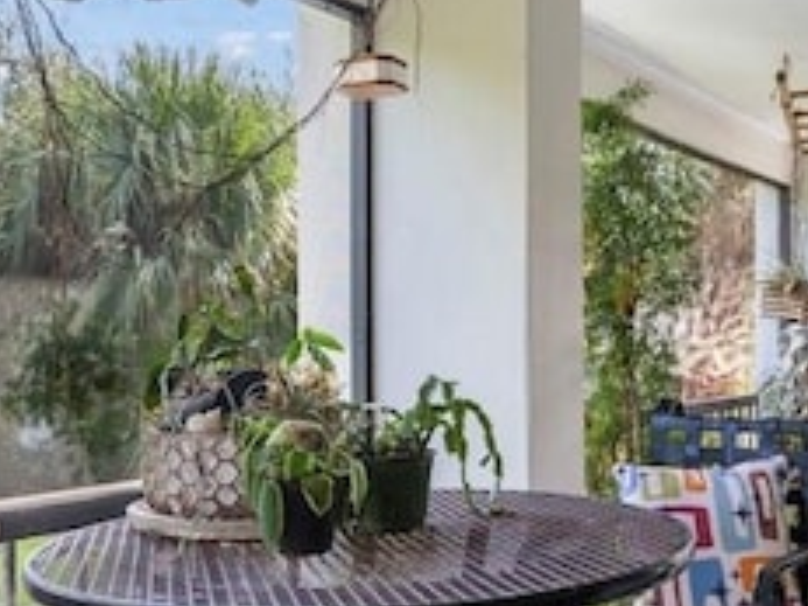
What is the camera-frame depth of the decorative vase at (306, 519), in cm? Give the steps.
Edge pixels: (264, 509), (349, 509)
Actual size parallel to the image plane ≈ 10.7 cm
Size in pixels = 349 - 264 = 85 px
Focal length ≈ 1120 px
Depth = focal length * actual size / size in pixels = 1120 * 10.7 / 85 = 141.0 cm
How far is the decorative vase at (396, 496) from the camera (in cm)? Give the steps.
Edge pixels: (397, 448), (397, 535)
Actual size parallel to the image plane ≈ 12.2 cm
Size in pixels = 535 - 448 = 87 px
Depth = focal length * actual size / size in pixels = 1120 * 12.2 / 87 = 157.1 cm
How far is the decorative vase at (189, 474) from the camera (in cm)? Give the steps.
Edge pixels: (142, 474), (245, 475)
Actual size parallel to the image plane ≈ 14.1 cm
Size in pixels = sqrt((245 - 142)^2 + (475 - 474)^2) = 103 px
Depth = focal length * actual size / size in pixels = 1120 * 14.1 / 103 = 153.3 cm
